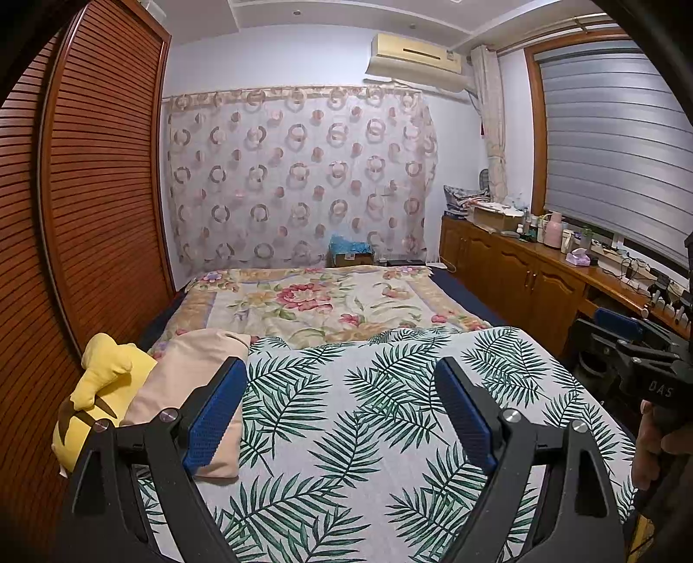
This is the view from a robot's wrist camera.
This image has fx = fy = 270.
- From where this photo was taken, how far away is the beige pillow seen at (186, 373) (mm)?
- 313 millimetres.
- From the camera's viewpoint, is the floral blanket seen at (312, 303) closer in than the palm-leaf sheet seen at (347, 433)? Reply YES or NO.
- NO.
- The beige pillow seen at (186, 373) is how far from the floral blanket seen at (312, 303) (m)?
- 0.862 metres.
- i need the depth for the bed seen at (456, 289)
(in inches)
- 52.9 inches.
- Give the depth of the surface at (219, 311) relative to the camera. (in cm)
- 104.8 centimetres.
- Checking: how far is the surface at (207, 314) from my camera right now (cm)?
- 99.2 centimetres.
